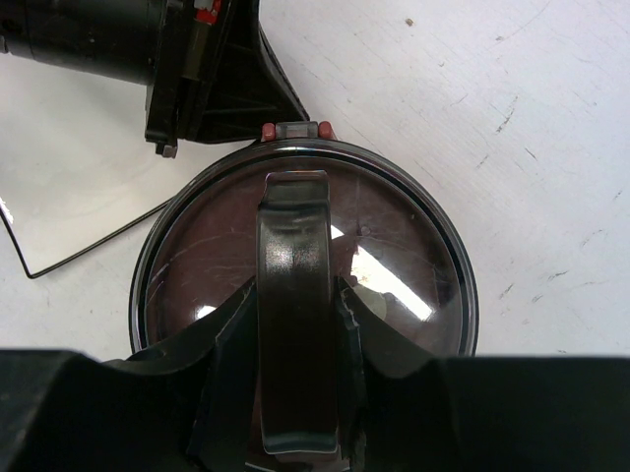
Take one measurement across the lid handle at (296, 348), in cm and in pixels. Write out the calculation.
Physical size ≈ 9.7 cm
Endpoints: (289, 172), (301, 451)
Size in pixels = √((301 − 289)² + (451 − 172)²) = 279 px
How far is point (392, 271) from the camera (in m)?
0.16
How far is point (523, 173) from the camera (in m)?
0.30
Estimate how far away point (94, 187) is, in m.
0.30
